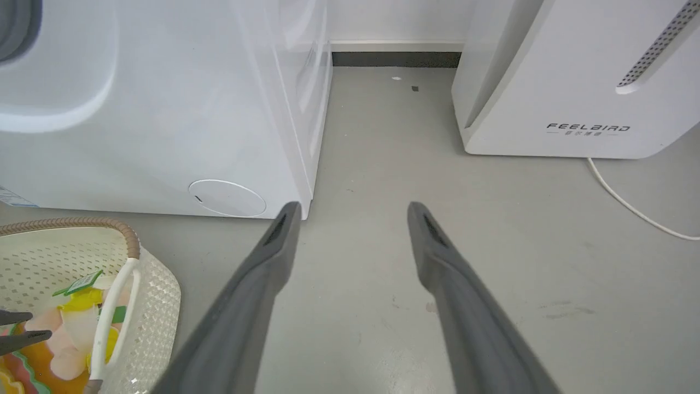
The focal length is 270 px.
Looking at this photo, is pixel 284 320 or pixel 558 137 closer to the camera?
pixel 284 320

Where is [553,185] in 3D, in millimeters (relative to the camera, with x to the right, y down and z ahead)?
(401, -20, 518)

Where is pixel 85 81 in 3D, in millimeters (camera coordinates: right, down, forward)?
(-271, -117, 265)

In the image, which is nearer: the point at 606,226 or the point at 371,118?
the point at 606,226

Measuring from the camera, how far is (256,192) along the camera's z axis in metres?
0.40

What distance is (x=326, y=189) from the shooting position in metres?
0.54

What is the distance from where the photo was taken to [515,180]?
52.9cm

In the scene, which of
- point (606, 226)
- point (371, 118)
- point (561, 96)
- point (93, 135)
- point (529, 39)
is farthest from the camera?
point (371, 118)

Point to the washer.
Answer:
[137, 109]

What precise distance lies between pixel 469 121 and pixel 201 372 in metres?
0.58

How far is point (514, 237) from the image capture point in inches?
18.21

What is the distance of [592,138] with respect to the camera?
0.48 meters

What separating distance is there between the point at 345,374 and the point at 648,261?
0.53 metres

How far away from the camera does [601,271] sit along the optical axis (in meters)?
0.42

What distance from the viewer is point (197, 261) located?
45.4 cm

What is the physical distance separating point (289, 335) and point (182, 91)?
338 mm

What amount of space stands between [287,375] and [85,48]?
1.409 ft

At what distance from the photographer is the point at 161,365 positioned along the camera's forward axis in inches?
13.07
